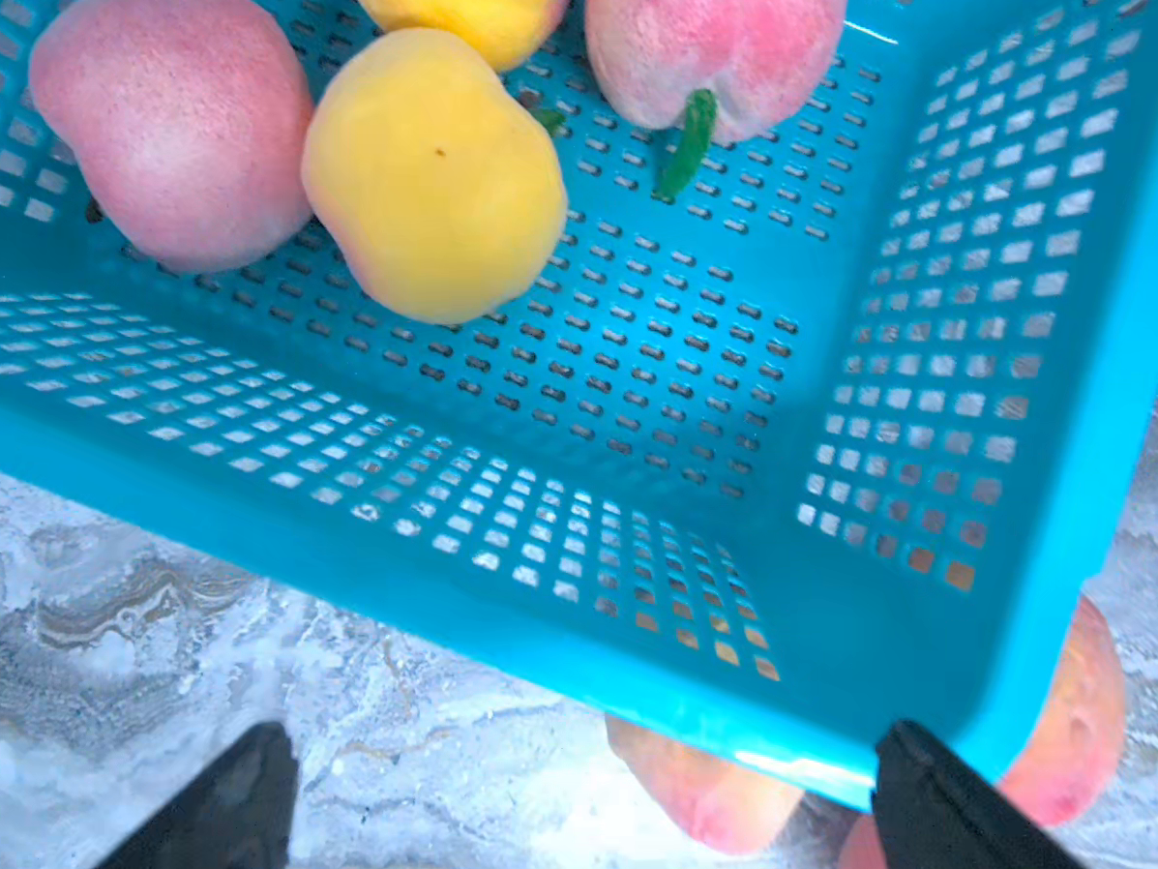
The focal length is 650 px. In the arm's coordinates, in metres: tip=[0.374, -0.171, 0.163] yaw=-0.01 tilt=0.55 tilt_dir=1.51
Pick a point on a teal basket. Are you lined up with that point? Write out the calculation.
Teal basket: at (379, 469)
Where the gripper would land: (584, 658)
Gap right in the picture ≈ -0.057 m
Gap up in the picture ≈ 0.038 m
Picture right, in the arm's axes = (cos(yaw), sin(yaw)) = (cos(-0.01), sin(-0.01)) = (1.000, -0.010)
Picture up, in the arm's axes = (-sin(yaw), cos(yaw)) = (0.010, 1.000)
Move = gap right · picture right + gap up · picture up = -0.057 · (1.000, -0.010) + 0.038 · (0.010, 1.000) = (-0.057, 0.039) m
Target = tip + move = (0.374, -0.171) + (-0.057, 0.039) = (0.317, -0.132) m
Distance to move = √((-0.057)² + 0.039²) = 0.069 m
Lined up (within 0.02 m)? 0.069 ≥ 0.02, so no
